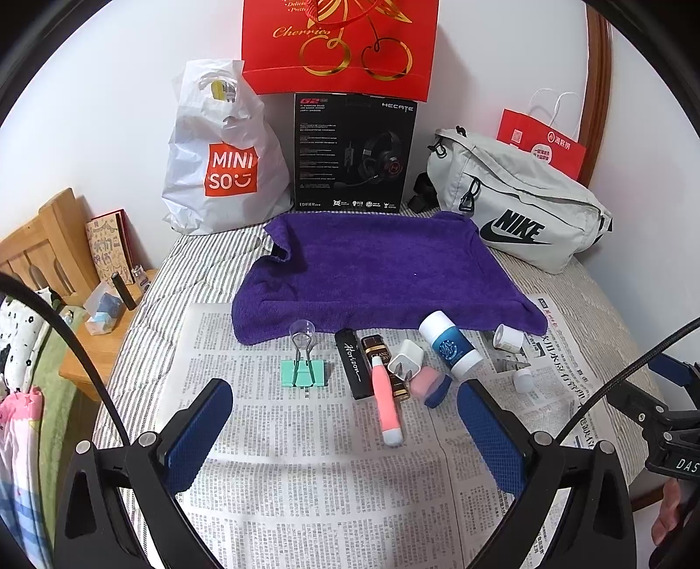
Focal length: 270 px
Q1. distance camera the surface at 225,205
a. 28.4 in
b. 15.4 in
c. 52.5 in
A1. b. 15.4 in

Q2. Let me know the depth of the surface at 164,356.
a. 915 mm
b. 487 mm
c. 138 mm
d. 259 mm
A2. d. 259 mm

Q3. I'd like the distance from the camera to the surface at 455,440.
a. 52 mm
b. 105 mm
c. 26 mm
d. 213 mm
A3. d. 213 mm

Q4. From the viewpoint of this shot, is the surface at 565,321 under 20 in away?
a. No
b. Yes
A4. b. Yes

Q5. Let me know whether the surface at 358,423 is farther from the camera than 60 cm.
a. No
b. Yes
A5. a. No

